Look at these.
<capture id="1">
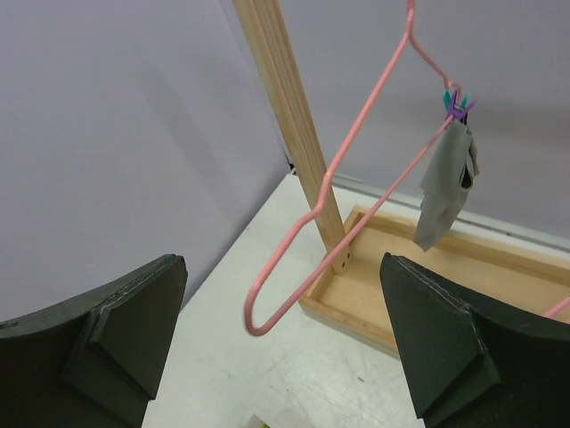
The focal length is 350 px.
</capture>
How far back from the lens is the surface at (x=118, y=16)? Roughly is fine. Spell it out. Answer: five hundred nine millimetres
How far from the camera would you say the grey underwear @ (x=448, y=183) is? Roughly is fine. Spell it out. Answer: four hundred sixty-three millimetres
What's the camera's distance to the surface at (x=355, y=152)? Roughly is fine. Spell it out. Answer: seven hundred seventy-four millimetres
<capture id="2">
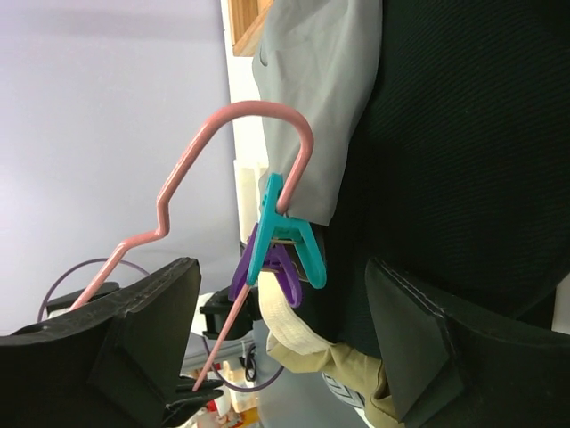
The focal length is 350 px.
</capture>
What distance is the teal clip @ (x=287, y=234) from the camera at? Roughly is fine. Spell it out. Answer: one hundred thirty-five millimetres
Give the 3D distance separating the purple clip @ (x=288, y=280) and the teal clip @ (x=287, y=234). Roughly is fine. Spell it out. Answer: twenty-six millimetres
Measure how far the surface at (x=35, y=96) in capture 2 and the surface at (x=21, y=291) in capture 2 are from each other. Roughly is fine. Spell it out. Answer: four hundred seventeen millimetres
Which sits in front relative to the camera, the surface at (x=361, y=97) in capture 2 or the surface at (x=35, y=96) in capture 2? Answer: the surface at (x=361, y=97) in capture 2
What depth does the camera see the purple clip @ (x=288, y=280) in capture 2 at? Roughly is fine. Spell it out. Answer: one hundred fifty millimetres
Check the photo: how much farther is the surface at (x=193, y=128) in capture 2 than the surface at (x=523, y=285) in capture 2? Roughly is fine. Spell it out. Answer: seven hundred forty-three millimetres
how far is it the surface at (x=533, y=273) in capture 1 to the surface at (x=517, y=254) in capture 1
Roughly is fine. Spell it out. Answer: forty-six millimetres
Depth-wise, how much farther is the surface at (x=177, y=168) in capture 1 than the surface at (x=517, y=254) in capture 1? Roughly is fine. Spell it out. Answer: one hundred three millimetres
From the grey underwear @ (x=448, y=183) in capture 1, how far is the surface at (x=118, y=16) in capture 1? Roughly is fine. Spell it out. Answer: five hundred twenty-six millimetres
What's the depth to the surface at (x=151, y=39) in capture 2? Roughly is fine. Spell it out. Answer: seven hundred seventy-nine millimetres
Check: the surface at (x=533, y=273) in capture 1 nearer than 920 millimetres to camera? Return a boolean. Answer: true
